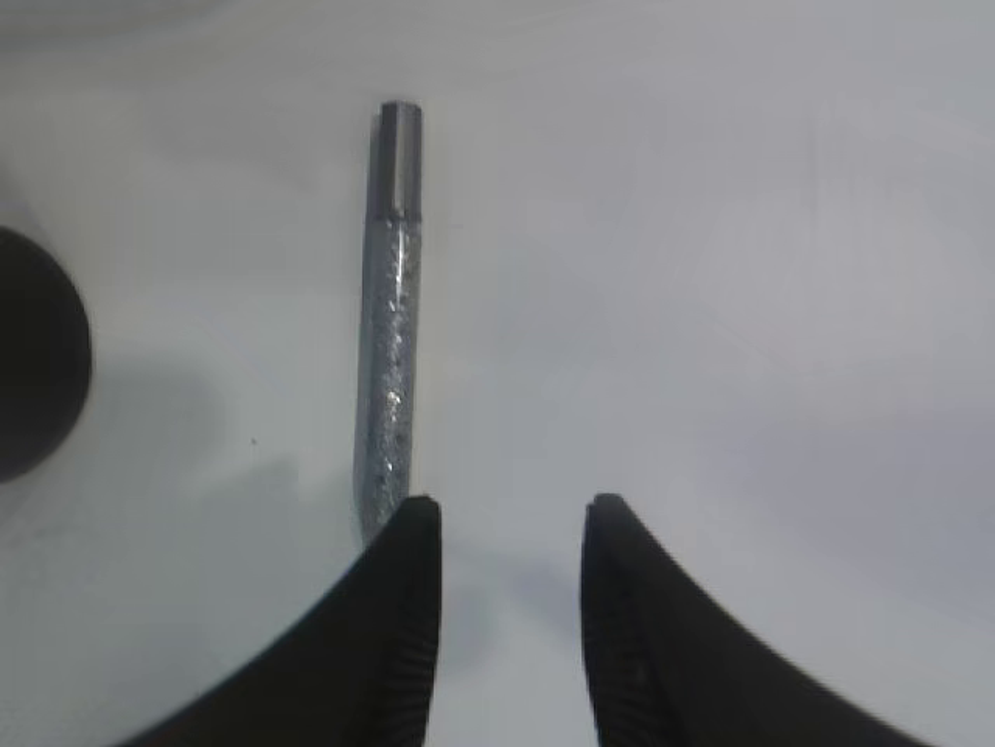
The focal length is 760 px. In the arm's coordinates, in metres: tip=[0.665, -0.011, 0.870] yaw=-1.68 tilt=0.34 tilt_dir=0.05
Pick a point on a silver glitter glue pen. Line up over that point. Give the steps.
Silver glitter glue pen: pixel (392, 263)
Where the gripper would land: (528, 443)
Offset right in the picture ≈ -0.040 m
Offset up in the picture ≈ 0.052 m
Picture right, in the arm's axes = (cos(yaw), sin(yaw)) = (cos(-1.68), sin(-1.68)) = (-0.109, -0.994)
Picture up, in the arm's axes = (-sin(yaw), cos(yaw)) = (0.994, -0.109)
Move = offset right × picture right + offset up × picture up = -0.040 × (-0.109, -0.994) + 0.052 × (0.994, -0.109) = (0.056, 0.034) m
Goal = tip + move = (0.665, -0.011) + (0.056, 0.034) = (0.721, 0.023) m
Length of the move = √(0.056² + 0.034²) = 0.066 m
Lined up to begin with (within 0.02 m)? 0.066 ≥ 0.02, so no
